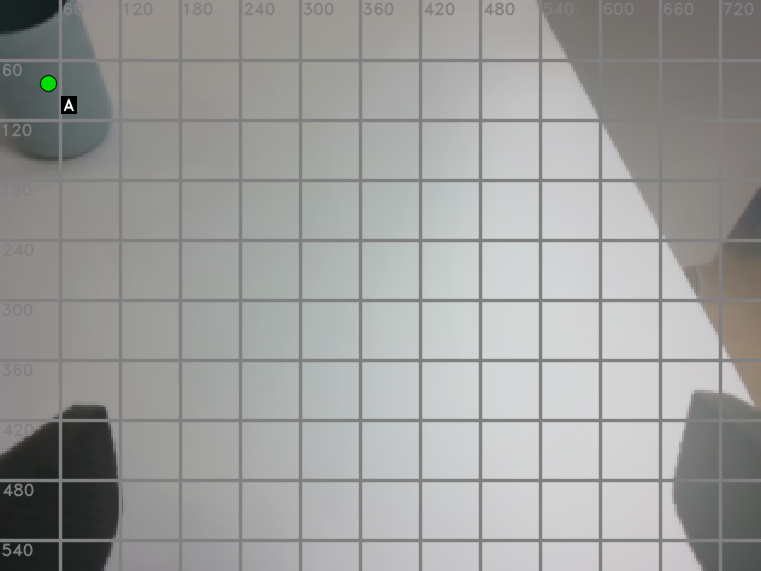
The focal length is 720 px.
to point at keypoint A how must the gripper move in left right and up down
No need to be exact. Left: 7 inches, up: 1 inch
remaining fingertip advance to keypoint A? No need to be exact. 13 inches
